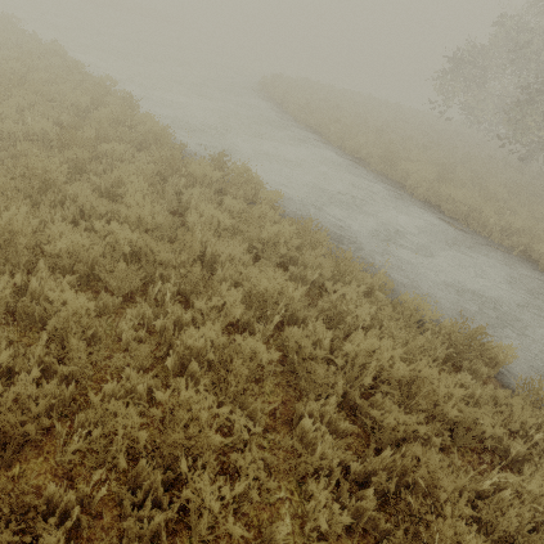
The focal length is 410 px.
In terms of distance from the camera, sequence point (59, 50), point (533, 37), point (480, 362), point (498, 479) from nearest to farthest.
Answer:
1. point (498, 479)
2. point (480, 362)
3. point (59, 50)
4. point (533, 37)

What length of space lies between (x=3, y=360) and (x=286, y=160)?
428 inches

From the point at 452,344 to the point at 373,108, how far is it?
22932 millimetres

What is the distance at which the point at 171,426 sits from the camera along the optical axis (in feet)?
11.0

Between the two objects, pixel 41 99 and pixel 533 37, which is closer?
pixel 41 99

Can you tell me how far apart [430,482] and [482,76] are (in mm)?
22404

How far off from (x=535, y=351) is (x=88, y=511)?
7.14m

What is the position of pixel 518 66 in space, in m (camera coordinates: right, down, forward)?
(12.02, -10.24, 21.79)

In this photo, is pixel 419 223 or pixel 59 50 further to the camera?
pixel 59 50

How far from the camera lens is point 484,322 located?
7.60 m

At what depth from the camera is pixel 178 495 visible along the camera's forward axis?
124 inches

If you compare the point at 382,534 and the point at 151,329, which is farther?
the point at 151,329

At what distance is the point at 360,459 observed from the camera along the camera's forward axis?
379 centimetres

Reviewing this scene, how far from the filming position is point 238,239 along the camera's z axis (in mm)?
6058

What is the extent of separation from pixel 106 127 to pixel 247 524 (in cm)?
762

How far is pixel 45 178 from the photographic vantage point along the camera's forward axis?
5594mm

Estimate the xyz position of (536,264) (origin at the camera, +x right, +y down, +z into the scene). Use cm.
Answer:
(648, -22, 1116)

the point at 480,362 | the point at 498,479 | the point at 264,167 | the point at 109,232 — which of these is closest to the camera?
the point at 498,479

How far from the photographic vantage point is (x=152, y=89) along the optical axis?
15.6 metres

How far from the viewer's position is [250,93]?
2104cm

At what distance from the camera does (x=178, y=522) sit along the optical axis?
300 cm

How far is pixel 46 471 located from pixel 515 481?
3987 millimetres

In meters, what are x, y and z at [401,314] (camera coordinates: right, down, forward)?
(1.80, 0.59, 6.17)
